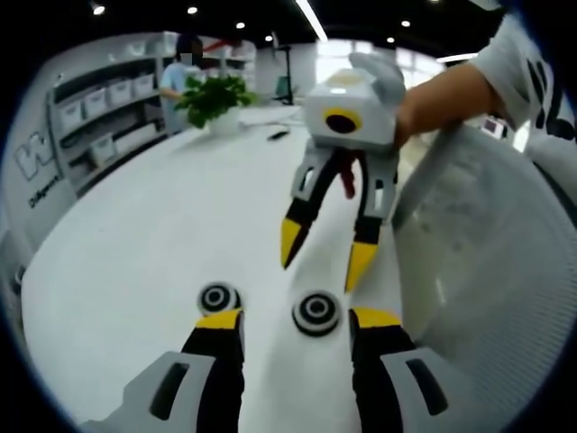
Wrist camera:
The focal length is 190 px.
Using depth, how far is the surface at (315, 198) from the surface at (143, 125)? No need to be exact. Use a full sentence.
Measured point to point, the surface at (315, 198) and the surface at (143, 125) are 291 cm apart.

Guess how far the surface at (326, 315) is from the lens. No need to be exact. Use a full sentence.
The estimated depth of the surface at (326, 315) from the camera is 15 cm.

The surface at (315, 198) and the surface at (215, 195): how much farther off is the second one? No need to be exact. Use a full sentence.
Along the optical axis, the surface at (215, 195) lies beyond the surface at (315, 198) by 17 cm.

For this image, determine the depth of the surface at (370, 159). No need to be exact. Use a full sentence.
The camera sees the surface at (370, 159) at a depth of 15 cm.

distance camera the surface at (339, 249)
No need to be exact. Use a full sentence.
The surface at (339, 249) appears at a camera distance of 23 cm.

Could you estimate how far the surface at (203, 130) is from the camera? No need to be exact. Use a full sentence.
The camera sees the surface at (203, 130) at a depth of 98 cm.

